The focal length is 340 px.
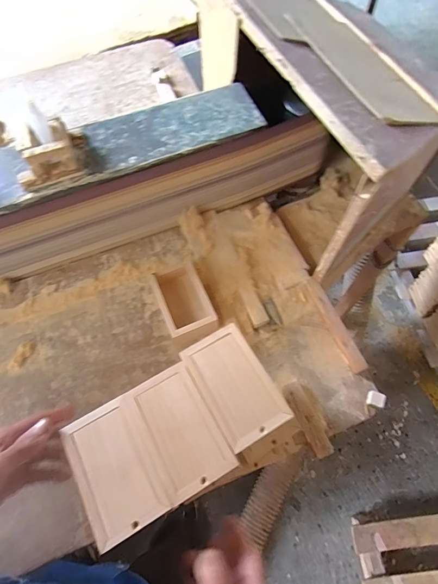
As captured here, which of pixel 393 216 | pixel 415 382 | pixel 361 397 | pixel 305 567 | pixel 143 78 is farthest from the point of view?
pixel 415 382

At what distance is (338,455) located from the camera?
1.184 metres

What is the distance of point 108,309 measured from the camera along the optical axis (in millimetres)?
592

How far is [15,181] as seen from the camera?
498mm

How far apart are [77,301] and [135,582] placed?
1.442ft

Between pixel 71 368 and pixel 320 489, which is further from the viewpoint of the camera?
pixel 320 489

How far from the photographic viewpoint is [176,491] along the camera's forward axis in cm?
33.8

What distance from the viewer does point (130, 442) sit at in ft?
1.189

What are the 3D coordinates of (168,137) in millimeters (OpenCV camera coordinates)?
(-80, -241, 528)

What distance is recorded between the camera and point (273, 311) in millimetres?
567

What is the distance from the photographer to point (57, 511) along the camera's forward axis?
464 millimetres

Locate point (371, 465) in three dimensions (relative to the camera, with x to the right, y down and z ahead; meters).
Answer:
(0.526, 0.597, 1.163)

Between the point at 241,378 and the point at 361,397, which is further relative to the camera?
the point at 361,397

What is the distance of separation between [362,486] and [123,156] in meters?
1.236

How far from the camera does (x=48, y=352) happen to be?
562 mm

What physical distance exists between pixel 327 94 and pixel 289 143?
0.537 feet

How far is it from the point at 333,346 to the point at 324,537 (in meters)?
0.915

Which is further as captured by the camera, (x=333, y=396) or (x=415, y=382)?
(x=415, y=382)

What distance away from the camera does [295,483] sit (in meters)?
1.162

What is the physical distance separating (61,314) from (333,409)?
1.558ft

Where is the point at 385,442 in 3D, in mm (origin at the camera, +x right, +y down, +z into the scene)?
(585, 530, 1185)

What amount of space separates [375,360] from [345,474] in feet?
1.391

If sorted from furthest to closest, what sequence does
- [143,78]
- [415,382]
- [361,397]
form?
1. [415,382]
2. [143,78]
3. [361,397]
